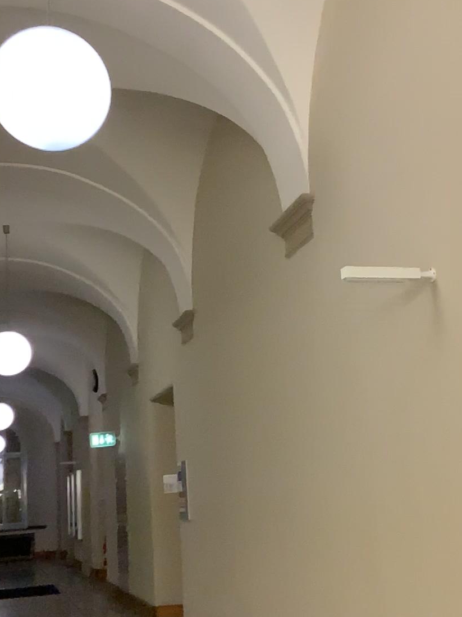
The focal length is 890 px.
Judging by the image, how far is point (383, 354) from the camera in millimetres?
4556

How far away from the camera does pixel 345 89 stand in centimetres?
498

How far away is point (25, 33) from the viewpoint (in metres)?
3.55

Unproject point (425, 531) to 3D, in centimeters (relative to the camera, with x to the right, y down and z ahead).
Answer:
(90, 104, 413)

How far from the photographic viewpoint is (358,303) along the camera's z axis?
16.0 feet

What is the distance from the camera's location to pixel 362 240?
4784mm

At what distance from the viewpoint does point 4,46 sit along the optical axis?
141 inches

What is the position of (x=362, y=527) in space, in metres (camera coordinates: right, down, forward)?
(0.70, 1.16, 4.73)

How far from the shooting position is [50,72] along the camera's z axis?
139 inches

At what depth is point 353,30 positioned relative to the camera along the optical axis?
4.89 metres

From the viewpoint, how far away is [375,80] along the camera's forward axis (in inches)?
182
